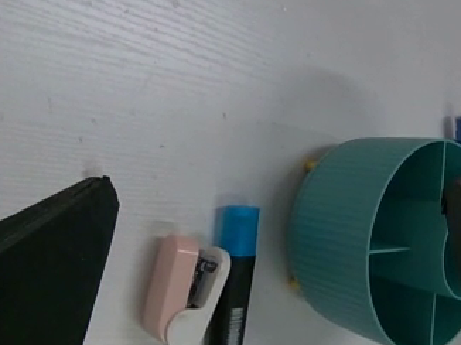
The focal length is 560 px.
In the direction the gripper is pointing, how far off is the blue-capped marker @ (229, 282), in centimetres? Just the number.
7.0
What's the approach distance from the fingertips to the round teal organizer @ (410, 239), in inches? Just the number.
3.5
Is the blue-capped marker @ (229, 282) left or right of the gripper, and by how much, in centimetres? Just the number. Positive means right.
-4.1
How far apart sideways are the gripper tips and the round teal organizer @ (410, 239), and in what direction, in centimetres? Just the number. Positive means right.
+7.8
